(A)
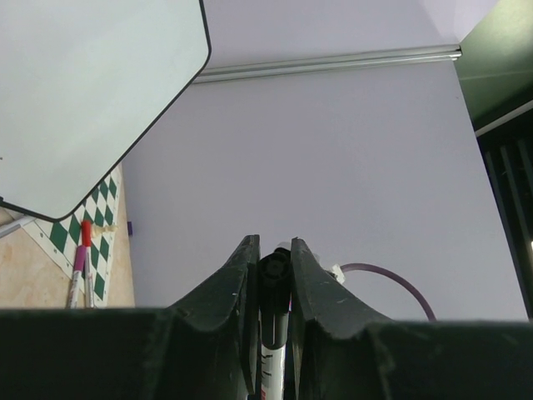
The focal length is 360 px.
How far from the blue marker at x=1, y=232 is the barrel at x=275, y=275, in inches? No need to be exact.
Around 14 inches.
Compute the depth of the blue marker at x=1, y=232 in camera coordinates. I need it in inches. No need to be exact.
Around 14 inches.
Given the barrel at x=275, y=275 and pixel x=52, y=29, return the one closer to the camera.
The barrel at x=275, y=275.
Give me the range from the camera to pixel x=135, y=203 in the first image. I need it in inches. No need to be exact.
Around 35 inches.
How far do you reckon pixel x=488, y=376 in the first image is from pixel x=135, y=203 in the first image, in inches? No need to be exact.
Around 36 inches.
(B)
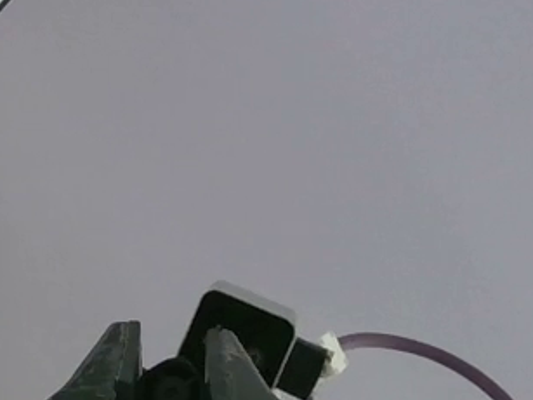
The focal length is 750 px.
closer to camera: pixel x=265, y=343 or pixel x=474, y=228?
Pixel x=265, y=343.
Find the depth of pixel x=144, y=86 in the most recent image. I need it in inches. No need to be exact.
Around 36 inches.
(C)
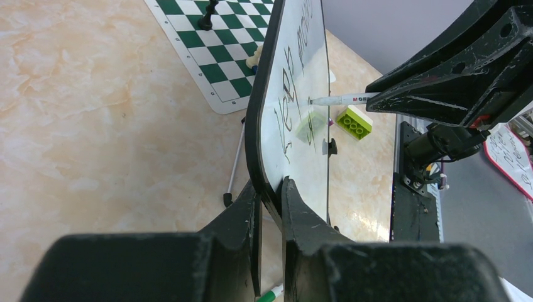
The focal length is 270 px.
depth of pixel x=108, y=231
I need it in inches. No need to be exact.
Around 10 inches.
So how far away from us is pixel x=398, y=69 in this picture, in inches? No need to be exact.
Around 9 inches.
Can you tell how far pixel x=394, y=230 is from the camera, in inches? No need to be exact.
Around 19 inches.
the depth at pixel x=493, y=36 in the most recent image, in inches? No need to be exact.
Around 7 inches.
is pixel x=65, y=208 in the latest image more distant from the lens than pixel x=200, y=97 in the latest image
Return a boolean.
False
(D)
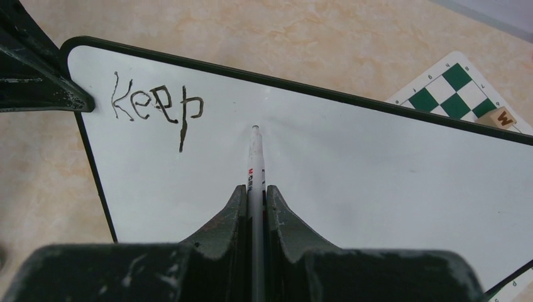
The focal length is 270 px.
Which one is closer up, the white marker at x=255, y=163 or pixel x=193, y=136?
The white marker at x=255, y=163.
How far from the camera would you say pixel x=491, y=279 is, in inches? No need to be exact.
Around 11 inches.
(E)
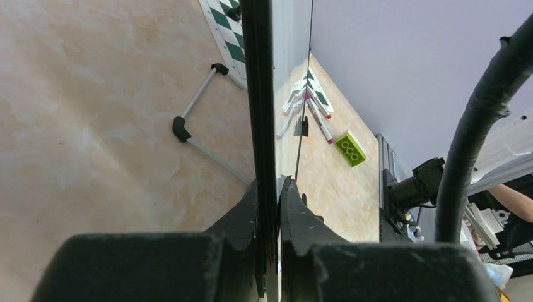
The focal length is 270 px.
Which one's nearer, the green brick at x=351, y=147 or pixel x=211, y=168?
Pixel x=211, y=168.
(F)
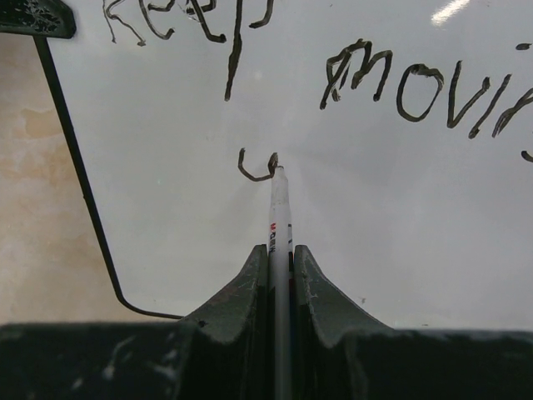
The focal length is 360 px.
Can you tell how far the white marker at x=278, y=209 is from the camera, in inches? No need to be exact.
Around 6 inches.
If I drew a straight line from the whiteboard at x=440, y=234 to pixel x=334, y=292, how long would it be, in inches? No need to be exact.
Around 6 inches.
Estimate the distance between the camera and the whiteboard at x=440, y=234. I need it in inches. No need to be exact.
Around 9 inches.
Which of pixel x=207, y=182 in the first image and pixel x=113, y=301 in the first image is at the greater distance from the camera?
Pixel x=207, y=182 in the first image.
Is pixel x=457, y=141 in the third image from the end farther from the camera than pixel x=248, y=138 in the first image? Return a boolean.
False
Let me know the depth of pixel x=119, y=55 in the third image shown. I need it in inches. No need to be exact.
Around 14 inches.
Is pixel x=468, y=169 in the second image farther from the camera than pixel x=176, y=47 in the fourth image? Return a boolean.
True
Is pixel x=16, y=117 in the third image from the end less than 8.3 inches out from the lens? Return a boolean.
False
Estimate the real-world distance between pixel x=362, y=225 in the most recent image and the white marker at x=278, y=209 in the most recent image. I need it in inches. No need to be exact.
Around 3 inches.
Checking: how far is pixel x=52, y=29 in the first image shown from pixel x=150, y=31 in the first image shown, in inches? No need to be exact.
Around 4 inches.
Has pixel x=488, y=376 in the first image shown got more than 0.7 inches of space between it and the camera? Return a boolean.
True
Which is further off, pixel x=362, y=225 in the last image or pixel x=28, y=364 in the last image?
Pixel x=362, y=225 in the last image.
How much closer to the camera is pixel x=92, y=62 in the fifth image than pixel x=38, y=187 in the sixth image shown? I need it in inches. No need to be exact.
5 inches.
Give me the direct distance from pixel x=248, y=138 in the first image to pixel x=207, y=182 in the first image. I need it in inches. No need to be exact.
Around 6 inches.
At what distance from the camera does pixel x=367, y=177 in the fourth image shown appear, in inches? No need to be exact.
Around 8 inches.
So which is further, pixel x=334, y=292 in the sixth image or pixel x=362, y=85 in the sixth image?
Pixel x=362, y=85 in the sixth image.
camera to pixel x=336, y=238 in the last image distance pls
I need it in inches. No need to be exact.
Around 9 inches.
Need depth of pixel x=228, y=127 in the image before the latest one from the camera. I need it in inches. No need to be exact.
Around 13 inches.
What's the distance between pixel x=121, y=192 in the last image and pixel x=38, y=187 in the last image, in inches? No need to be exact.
Around 7 inches.
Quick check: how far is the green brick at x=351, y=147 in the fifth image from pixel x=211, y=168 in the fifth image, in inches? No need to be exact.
Around 14 inches.
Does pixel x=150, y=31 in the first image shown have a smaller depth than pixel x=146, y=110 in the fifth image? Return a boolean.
False
